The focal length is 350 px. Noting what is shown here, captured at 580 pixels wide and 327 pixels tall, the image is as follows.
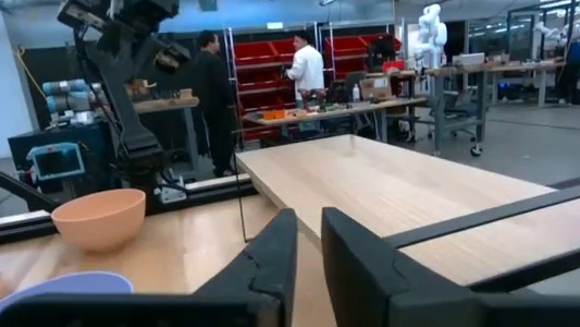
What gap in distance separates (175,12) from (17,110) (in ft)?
17.373

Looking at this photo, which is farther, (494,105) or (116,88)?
(494,105)

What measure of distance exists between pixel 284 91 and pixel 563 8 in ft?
15.052

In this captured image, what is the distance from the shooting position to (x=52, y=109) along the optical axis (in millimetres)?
2585

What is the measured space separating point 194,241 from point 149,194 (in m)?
0.196

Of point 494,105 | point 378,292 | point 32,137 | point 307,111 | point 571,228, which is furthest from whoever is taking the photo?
point 494,105

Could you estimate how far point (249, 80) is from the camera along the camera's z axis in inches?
182.98

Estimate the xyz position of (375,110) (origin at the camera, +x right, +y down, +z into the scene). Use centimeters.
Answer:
(83.6, -51.8, 349.2)

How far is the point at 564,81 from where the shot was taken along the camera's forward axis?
5950mm

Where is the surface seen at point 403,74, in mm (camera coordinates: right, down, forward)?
(1185, -934, 3756)

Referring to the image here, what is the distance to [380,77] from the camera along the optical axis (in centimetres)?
379.7

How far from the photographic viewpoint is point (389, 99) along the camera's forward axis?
3.723 meters

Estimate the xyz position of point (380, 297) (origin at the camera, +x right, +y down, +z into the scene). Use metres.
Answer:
(0.016, 0.024, 0.063)

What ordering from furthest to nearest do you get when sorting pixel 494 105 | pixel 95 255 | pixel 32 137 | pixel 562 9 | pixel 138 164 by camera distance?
pixel 494 105 > pixel 562 9 > pixel 32 137 > pixel 138 164 > pixel 95 255

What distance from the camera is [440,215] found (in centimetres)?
25.8

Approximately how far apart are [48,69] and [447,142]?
4.486 m

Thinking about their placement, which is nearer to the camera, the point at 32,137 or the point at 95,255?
the point at 95,255

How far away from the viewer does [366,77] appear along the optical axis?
3.829m

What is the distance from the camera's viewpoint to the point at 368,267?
69mm

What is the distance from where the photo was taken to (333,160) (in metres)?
0.436

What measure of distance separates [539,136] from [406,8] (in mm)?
2638

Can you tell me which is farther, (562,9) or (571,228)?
(562,9)
